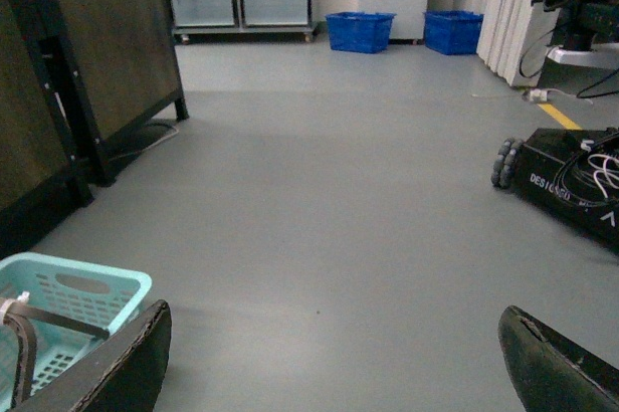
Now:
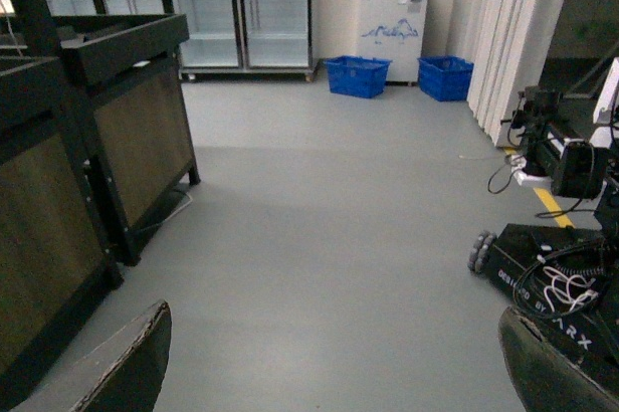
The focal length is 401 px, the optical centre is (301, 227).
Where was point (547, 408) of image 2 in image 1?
on the gripper
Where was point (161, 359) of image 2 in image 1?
on the gripper
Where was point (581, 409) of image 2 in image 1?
on the gripper
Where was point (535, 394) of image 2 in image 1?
on the gripper
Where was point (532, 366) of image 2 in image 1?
on the gripper
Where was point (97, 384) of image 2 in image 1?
on the gripper
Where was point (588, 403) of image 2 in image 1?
on the gripper
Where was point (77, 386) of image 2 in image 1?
on the gripper
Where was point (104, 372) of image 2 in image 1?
on the gripper
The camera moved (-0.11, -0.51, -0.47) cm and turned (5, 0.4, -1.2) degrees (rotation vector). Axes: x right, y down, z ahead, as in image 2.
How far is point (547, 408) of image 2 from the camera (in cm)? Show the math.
In image 1: it moves with the camera, so can't triangulate
Depth: about 8.3 cm
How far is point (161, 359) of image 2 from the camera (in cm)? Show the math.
In image 1: it moves with the camera, so can't triangulate
Depth: about 9.3 cm
